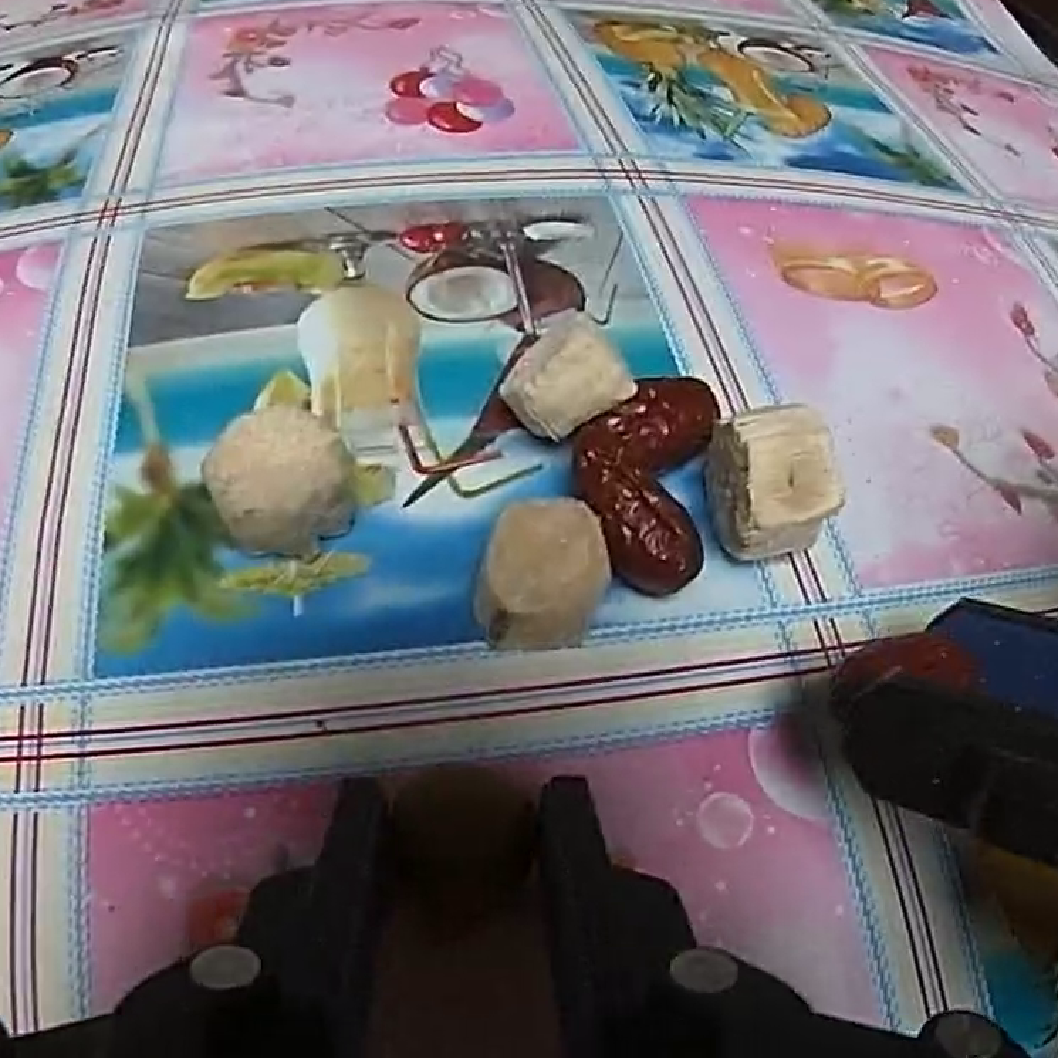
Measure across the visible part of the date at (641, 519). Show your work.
Actual size ≈ 2.5 cm
Edges: (613, 459), (675, 593)
Apparent size = √((675 - 613)² + (593 - 459)²) = 148 px
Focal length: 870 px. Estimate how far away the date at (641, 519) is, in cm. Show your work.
Depth = focal length × actual size / apparent size = 870 × 2.5 / 148 = 14.7 cm
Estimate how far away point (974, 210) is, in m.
0.239
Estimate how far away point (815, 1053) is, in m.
0.066
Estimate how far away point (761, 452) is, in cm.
14.1
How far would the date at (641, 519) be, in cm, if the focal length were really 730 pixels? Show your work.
Depth = focal length × actual size / apparent size = 730 × 2.5 / 148 = 12.3 cm
